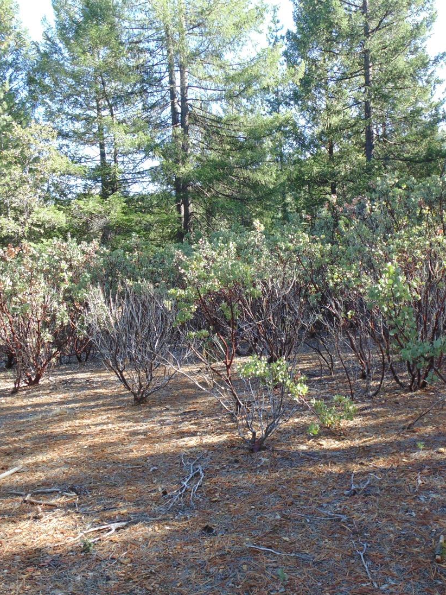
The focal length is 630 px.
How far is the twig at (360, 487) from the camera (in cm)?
469.0
